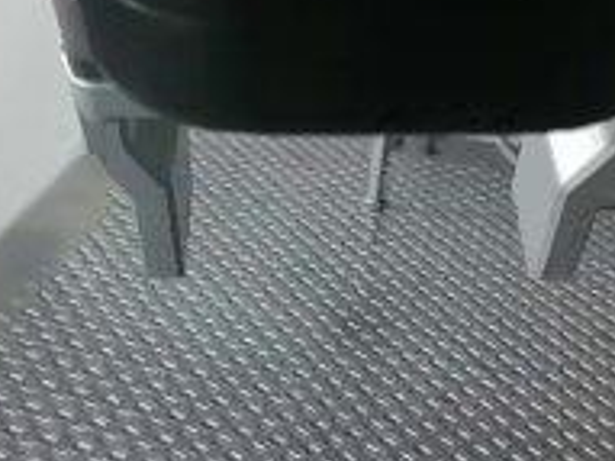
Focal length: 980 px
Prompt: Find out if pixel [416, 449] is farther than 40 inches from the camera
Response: no

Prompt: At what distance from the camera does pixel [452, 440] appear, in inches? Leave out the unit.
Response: 22.3

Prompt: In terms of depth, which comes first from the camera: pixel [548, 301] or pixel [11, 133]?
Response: pixel [548, 301]

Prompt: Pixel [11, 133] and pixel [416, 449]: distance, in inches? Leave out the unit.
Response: 46.9

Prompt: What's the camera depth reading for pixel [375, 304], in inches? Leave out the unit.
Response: 26.5

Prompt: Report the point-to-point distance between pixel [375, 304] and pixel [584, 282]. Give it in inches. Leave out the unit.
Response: 6.4

